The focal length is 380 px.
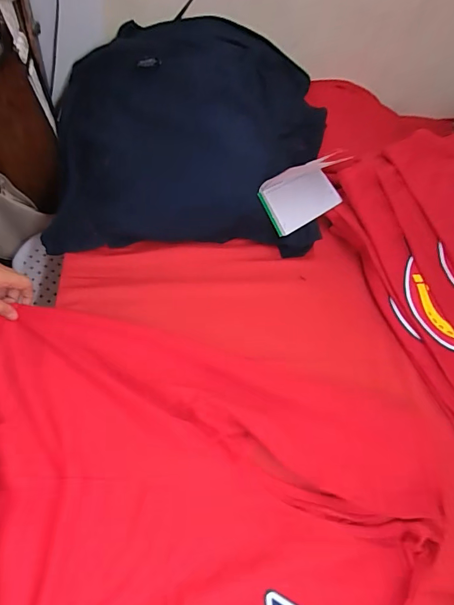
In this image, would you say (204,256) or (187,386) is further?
(204,256)

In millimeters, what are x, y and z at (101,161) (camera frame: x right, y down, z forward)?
(-219, -233, 649)

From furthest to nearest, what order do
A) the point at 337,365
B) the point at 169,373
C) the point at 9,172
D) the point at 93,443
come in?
the point at 9,172
the point at 337,365
the point at 169,373
the point at 93,443

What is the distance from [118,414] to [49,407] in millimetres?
97

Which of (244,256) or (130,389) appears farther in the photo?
(244,256)

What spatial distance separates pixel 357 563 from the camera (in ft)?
1.436

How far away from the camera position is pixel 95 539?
0.407 meters

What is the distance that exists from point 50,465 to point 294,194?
56.1cm

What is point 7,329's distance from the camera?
53.0 centimetres

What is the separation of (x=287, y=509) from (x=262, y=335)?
250mm

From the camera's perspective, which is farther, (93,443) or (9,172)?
(9,172)

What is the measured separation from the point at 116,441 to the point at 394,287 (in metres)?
0.497

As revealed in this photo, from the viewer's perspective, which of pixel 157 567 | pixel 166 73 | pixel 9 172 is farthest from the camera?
pixel 9 172

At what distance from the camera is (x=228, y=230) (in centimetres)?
66.9

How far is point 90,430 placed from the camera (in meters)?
0.472

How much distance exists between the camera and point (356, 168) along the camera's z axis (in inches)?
27.84

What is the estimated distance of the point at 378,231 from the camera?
26.88 inches

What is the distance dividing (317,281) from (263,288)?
3.75 inches

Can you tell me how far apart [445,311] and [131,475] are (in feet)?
1.749

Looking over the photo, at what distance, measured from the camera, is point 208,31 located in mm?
714

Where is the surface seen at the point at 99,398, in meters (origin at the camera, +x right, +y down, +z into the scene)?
(-0.181, 0.137, 0.496)

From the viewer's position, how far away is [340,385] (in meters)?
0.566

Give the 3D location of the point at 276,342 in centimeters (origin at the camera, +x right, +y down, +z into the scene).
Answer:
(7.1, 6.7, 59.3)
